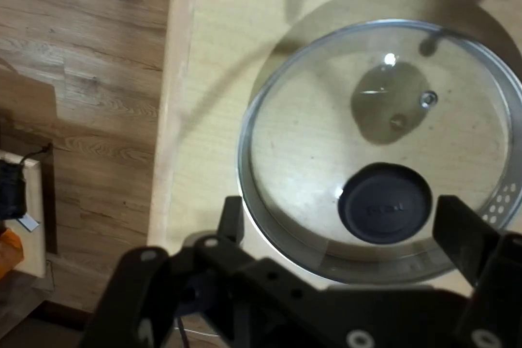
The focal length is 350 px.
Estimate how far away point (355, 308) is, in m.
0.083
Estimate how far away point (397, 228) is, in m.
0.209
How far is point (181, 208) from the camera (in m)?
0.328
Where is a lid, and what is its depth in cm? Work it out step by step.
Pixel: (376, 133)
Edge pixels: (255, 98), (490, 198)
Apparent span = √((490 − 255)² + (198 − 98)²) = 255 px
Real span ≈ 19.9 cm
Distance = focal length × real span / apparent span = 350 × 19.9 / 255 = 27.3 cm
